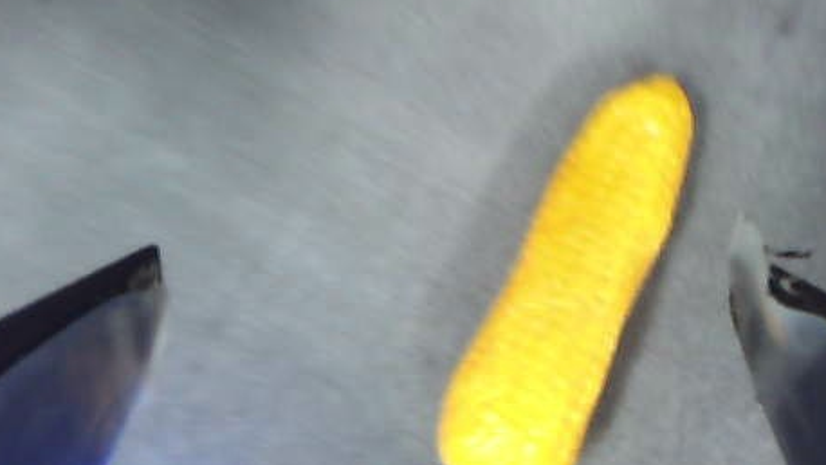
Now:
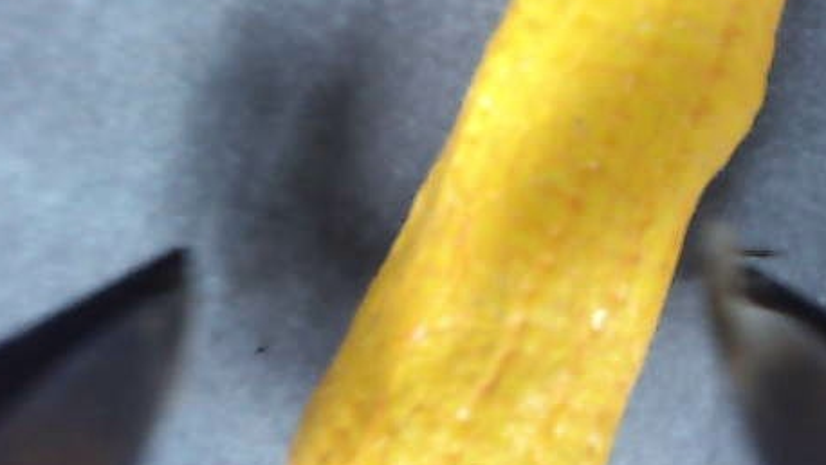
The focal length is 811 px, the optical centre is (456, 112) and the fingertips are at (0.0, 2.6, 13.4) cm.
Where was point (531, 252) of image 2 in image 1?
[559, 274]
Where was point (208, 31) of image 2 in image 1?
[407, 216]
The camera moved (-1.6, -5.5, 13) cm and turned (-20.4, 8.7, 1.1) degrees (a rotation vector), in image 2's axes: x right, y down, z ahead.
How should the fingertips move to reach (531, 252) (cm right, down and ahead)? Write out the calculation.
In image 1: (559, 274)
Lens distortion: small
Without the rotation = (559, 274) rotated by (20.4, -8.7, -1.1) degrees = (434, -19)
Disparity in y = -19 - 252 = -271 px
Pixels from centre = -19 - 112 = -131 px
Depth = (focal length × move down - pixels from centre × move ahead) / disparity = (811 × (-5.5) - (-131) × 13) / (-271) = (-4460.5 - (-1703)) / (-271) = -2757.5 / (-271) = 10.2 cm
Right of the camera = (x - centre x) × depth / focal length = (531 - 456) × 10.2 / 811 = 0.9 cm
Down from the camera = (y - centre y) × depth / focal length = (252 - 112) × 10.2 / 811 = 1.8 cm
Offset = (right, down, depth) - fingertips = (0.9, 1.8, 10.2) - (0.0, 2.6, 13.4) = (0.9, -0.8, -3.2) cm
Is that point where the fingertips would close? no
